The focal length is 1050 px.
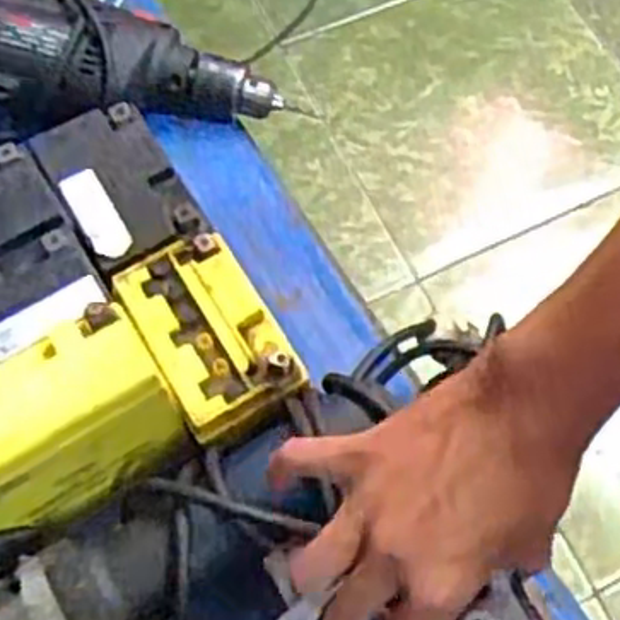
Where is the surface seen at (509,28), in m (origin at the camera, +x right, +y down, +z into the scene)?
(0.267, -0.380, 1.362)

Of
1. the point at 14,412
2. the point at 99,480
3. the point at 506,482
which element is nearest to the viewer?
the point at 506,482

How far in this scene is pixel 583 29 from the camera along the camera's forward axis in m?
1.356

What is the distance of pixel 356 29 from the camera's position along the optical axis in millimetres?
1379

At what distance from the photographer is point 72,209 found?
0.638 metres

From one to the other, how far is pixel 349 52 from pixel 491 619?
1002mm

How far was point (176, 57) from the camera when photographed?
736mm

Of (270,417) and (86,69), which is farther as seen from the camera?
(86,69)

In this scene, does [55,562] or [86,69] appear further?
[86,69]

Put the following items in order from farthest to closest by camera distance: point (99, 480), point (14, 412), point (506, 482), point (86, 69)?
point (86, 69)
point (99, 480)
point (14, 412)
point (506, 482)

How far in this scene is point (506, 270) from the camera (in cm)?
122.0

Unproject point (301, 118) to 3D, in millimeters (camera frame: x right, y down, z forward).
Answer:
(-10, -243, 1321)

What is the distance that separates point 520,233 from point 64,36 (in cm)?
66.9

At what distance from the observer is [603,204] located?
1.237 meters

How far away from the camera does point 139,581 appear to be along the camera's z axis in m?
0.561

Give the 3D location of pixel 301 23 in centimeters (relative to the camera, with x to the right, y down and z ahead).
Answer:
(-1.2, -38.7, 139.4)

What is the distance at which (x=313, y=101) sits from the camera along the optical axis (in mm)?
1337

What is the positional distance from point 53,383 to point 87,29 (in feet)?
0.906

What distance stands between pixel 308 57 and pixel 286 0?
0.309 feet

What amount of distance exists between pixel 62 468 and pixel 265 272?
18.2 cm

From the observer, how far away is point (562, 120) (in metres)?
1.307

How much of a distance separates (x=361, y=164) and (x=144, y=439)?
74.1 cm
